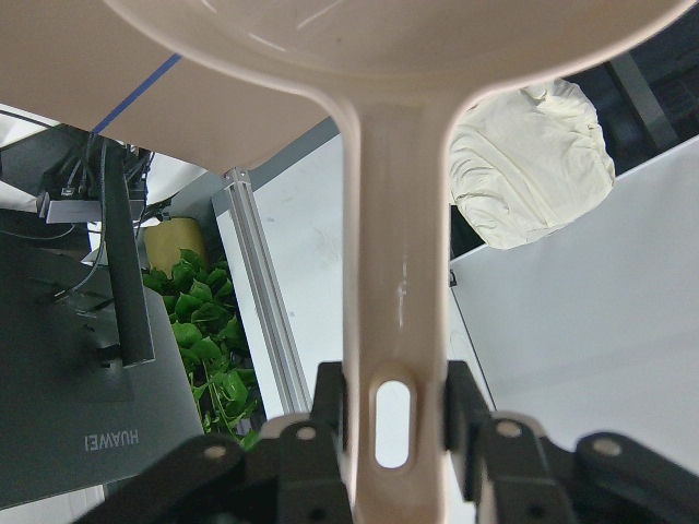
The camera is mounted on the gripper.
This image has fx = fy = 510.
1. Is it point [143, 88] or point [192, 314] that's farther from the camera?
point [192, 314]
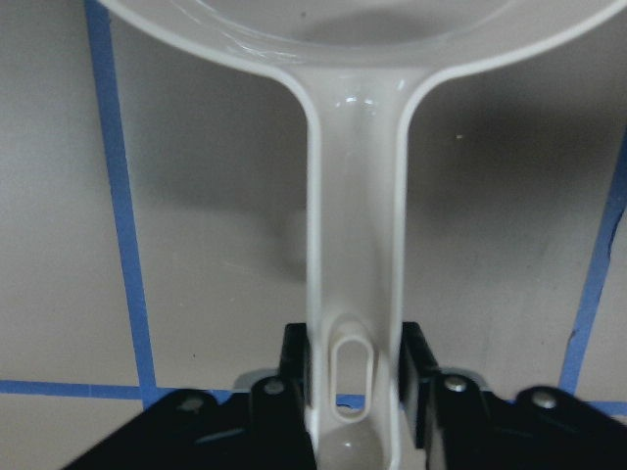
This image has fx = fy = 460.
2. Is it point [476, 411] or point [213, 234] that's farther from the camera?
point [213, 234]
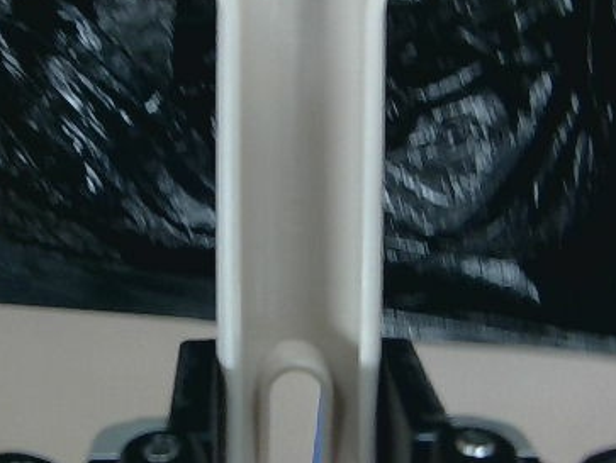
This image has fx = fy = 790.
3. Is it point [336, 124] or point [404, 311] that's farther from the camera?
point [404, 311]
